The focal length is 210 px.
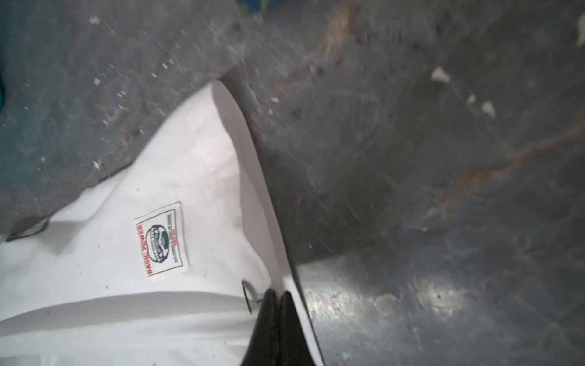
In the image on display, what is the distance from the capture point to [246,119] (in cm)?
13.9

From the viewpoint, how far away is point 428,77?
100mm

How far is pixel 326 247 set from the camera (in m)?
0.123

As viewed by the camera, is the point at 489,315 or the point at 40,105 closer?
the point at 489,315

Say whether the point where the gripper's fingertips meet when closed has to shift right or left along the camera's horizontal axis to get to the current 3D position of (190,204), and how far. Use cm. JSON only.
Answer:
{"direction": "left", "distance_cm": 6.3}

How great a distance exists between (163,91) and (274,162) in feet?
0.367

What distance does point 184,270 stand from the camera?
0.147m

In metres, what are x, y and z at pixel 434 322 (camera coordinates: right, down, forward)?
(0.078, 0.067, 0.105)

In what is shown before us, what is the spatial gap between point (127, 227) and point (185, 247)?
0.066 m

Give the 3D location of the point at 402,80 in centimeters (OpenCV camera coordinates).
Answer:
(6.2, -4.8, 10.5)

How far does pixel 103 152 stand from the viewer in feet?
0.658

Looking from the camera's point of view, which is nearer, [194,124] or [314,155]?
[314,155]

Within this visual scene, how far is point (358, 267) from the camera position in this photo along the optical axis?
0.117 meters

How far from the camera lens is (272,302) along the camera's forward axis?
3.26 inches

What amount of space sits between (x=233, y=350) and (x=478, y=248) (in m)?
0.160

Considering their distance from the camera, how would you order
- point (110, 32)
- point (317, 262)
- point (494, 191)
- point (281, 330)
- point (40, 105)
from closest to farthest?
point (281, 330)
point (494, 191)
point (317, 262)
point (110, 32)
point (40, 105)

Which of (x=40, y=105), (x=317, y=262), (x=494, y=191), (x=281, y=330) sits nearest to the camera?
(x=281, y=330)

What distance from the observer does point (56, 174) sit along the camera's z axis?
0.237 m

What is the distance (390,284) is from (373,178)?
0.054 metres

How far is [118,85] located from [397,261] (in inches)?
10.05

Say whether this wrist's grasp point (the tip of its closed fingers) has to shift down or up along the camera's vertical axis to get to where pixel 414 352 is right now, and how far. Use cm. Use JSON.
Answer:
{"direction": "down", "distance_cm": 3.4}

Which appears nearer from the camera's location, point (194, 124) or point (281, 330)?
point (281, 330)

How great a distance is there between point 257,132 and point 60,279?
0.263m

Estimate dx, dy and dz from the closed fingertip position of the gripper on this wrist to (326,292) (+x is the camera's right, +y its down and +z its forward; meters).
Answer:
(0.029, 0.013, 0.031)

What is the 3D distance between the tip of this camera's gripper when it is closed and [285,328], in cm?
2.6

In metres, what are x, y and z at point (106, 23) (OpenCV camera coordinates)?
(-0.162, -0.138, 0.190)

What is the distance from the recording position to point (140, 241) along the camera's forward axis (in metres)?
0.164
